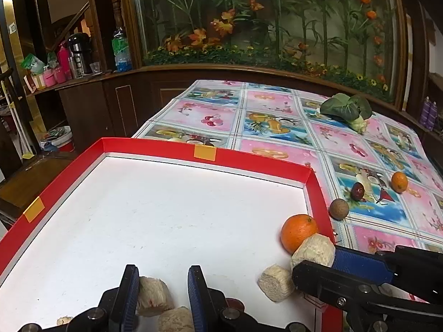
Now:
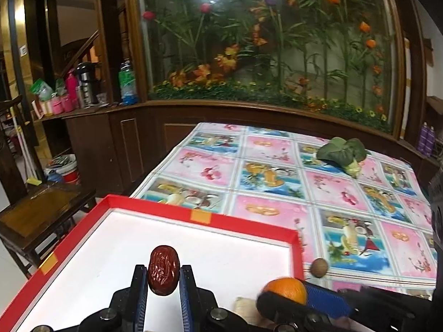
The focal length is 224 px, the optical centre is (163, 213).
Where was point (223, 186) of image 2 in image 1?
[226, 132]
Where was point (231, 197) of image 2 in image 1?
[236, 141]
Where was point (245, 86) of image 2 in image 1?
[242, 50]
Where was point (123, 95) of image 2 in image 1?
[117, 62]
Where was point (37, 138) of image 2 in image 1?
[31, 114]
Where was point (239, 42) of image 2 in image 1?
[235, 7]
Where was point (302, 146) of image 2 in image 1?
[305, 101]
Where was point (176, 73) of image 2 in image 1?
[171, 38]
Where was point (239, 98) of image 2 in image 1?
[236, 62]
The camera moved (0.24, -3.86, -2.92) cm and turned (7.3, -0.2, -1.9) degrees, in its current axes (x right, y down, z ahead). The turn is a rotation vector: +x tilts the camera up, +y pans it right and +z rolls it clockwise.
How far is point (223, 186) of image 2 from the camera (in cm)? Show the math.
Same point in image 1: (226, 132)
Lens distortion: too large to triangulate
Depth by eye ≈ 37.9 cm
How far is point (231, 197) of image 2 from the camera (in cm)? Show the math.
Same point in image 1: (236, 141)
Lens distortion: too large to triangulate
Depth by eye ≈ 35.3 cm
